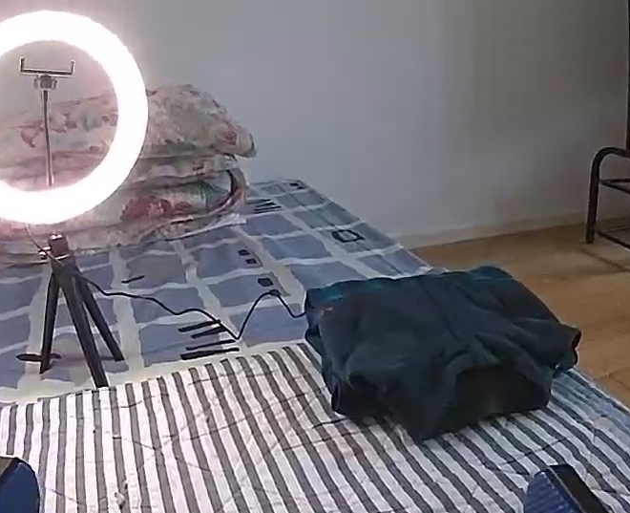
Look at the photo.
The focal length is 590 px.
**Question:** depth from camera for the surface at (449, 202)
**Answer:** 2.17 meters

**Question:** How far off is the surface at (458, 498) from whoever took this picture?
**Answer:** 0.47 meters

**Question:** In terms of depth, which comes first from the camera: the surface at (424, 253) or the surface at (150, 502)?
**Answer:** the surface at (150, 502)

**Question:** Less than 1.4 meters between the lens and the surface at (533, 143)? Yes or no?
**Answer:** no

**Question:** What's the depth to the surface at (621, 59)?
**Answer:** 2.23 meters

**Question:** What's the distance between the surface at (458, 498) and the surface at (621, 59)?
**Answer:** 2.43 meters

**Question:** depth of the surface at (126, 151)
**Answer:** 0.66 meters

**Question:** Please determine how far apart the surface at (533, 143) and the surface at (449, 202) are.
**Answer:** 0.46 meters

